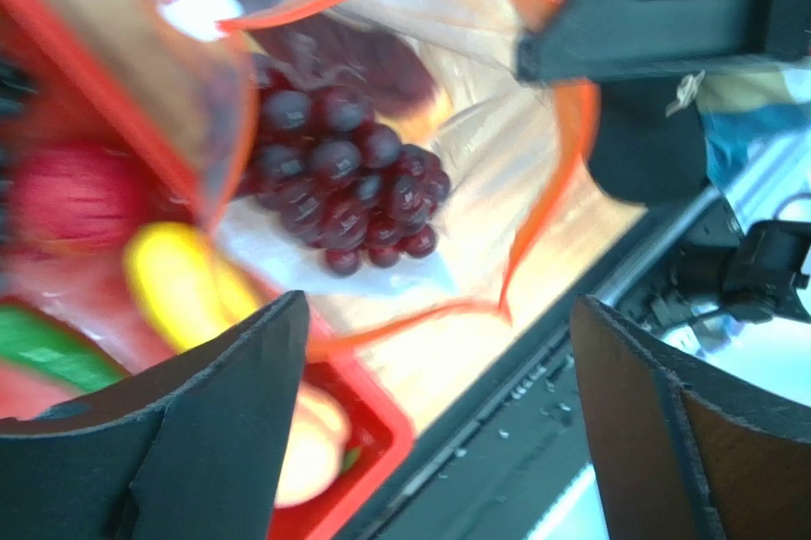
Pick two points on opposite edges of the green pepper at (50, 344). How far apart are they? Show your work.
Real size: about 2.9 cm
Opposite edges: (39, 372), (58, 325)
Apparent size = sqrt((58 - 39)^2 + (372 - 325)^2) = 51 px
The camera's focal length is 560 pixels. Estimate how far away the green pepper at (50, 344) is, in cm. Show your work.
Distance = focal length * real size / apparent size = 560 * 2.9 / 51 = 31.8 cm
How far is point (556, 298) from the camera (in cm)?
53.3
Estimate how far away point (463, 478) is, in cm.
48.4
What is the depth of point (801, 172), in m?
0.70
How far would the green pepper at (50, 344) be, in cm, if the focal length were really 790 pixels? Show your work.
Distance = focal length * real size / apparent size = 790 * 2.9 / 51 = 44.9 cm
